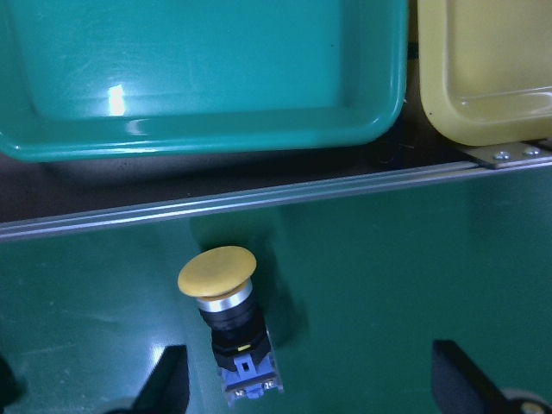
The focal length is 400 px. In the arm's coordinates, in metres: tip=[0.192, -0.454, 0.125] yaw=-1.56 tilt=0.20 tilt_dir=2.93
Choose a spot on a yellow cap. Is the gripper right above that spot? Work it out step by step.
Yellow cap: at (217, 271)
Going straight down, the gripper lands at: (305, 283)
Error right in the picture ≈ -0.043 m
Error up in the picture ≈ 0.018 m
Picture right, in the arm's axes = (cos(yaw), sin(yaw)) = (cos(-1.56), sin(-1.56)) = (0.011, -1.000)
Picture up, in the arm's axes = (-sin(yaw), cos(yaw)) = (1.000, 0.011)
Move = error right × picture right + error up × picture up = -0.043 × (0.011, -1.000) + 0.018 × (1.000, 0.011) = (0.018, 0.043) m
Goal = tip + move = (0.192, -0.454) + (0.018, 0.043) = (0.210, -0.411) m
Distance to move = √(0.018² + 0.043²) = 0.047 m
Lined up (within 0.02 m)? 0.047 ≥ 0.02, so no
